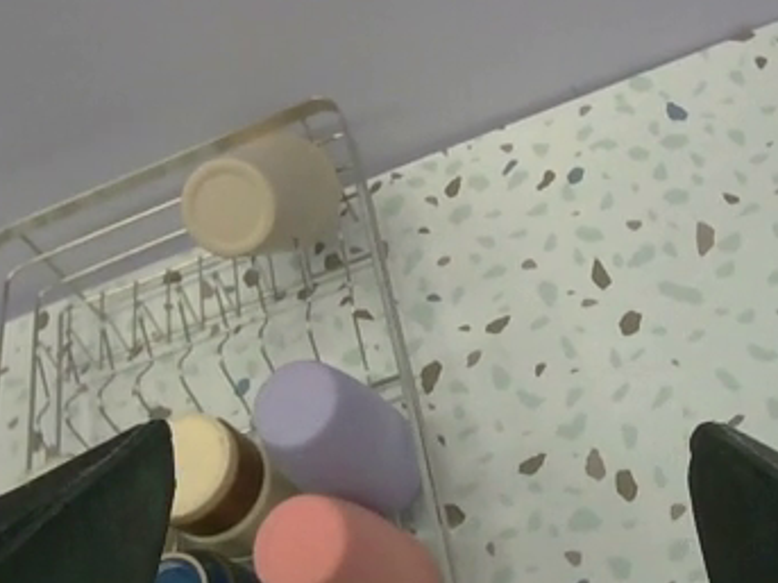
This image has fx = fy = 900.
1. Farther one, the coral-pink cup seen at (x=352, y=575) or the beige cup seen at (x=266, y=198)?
The beige cup
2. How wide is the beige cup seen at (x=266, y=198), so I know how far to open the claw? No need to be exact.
7cm
